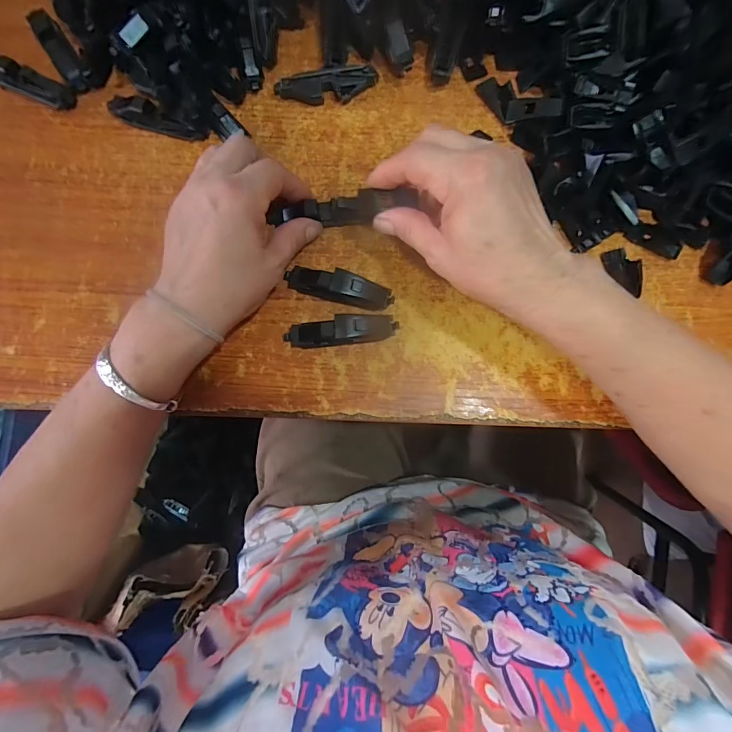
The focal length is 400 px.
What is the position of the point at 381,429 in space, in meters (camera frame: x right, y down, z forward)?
(0.018, 0.073, 0.459)

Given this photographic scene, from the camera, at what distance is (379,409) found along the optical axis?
0.978 ft

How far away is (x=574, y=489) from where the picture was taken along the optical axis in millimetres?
439

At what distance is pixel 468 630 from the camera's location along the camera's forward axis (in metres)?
0.20

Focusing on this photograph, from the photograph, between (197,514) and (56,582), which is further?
(197,514)

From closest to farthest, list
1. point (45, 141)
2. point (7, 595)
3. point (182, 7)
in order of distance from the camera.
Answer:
point (7, 595), point (182, 7), point (45, 141)

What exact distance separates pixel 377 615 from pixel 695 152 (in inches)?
15.19

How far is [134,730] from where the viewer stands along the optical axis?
0.667 ft

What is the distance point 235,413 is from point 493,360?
0.20 m

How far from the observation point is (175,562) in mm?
662

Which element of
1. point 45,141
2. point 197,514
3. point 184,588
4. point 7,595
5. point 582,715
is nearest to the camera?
point 582,715

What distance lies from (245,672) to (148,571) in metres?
0.52

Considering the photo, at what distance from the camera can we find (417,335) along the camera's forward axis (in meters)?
0.31

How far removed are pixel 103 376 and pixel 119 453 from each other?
5.0 centimetres

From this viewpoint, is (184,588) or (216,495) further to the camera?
(216,495)

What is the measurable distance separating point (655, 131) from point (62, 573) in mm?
495

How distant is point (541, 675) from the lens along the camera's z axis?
181 millimetres

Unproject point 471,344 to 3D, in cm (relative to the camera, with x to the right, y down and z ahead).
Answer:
(8.1, -1.6, 30.5)

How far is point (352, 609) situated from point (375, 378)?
15.0cm

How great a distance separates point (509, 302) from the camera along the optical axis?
0.23 metres

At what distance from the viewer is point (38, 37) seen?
326 millimetres

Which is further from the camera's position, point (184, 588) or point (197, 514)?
point (197, 514)

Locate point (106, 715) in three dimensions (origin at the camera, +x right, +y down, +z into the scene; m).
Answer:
(-0.131, 0.177, 0.202)
